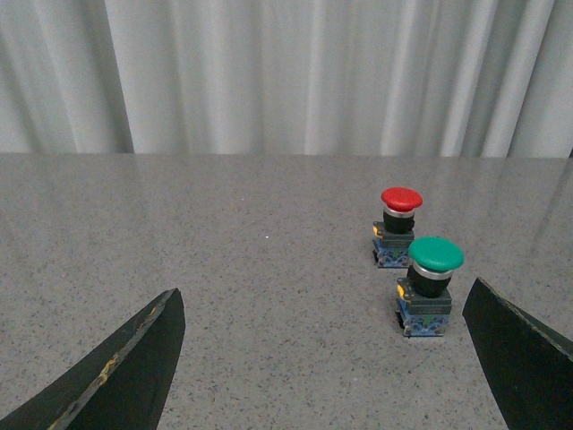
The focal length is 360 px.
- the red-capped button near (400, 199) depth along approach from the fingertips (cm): 22.5
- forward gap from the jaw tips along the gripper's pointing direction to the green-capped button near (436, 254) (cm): 13.4
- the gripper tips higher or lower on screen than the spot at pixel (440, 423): higher
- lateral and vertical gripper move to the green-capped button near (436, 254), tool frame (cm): right 10.1 / down 8.2
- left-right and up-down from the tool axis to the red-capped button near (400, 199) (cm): right 10.0 / down 8.2
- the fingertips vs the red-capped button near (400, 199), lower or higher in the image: lower
